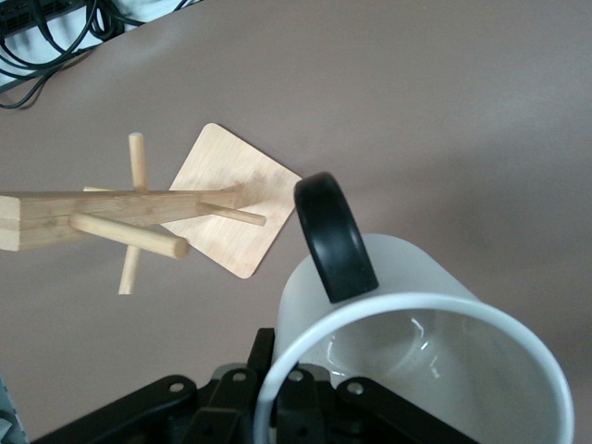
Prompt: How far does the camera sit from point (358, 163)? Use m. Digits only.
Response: 0.471

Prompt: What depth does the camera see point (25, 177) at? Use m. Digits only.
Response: 0.538

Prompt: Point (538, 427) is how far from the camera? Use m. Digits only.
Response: 0.119

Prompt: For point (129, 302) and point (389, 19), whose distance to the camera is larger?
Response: point (129, 302)

